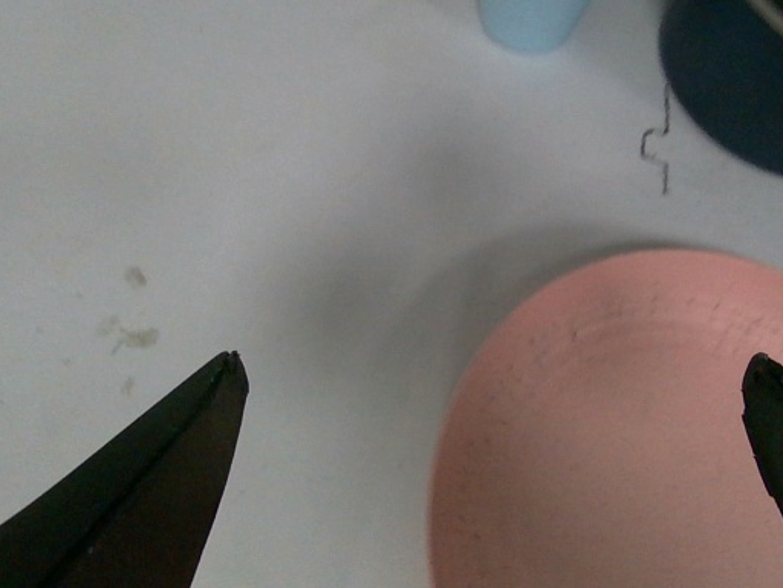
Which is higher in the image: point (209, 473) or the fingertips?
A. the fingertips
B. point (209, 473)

A

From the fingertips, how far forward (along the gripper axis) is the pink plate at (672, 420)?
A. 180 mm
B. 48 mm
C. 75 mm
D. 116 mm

D

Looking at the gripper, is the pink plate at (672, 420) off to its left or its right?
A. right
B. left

A

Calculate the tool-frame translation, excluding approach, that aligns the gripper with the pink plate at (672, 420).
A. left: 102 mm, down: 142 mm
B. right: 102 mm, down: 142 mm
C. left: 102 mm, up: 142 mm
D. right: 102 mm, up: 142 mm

B

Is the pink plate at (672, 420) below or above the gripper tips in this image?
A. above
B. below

B

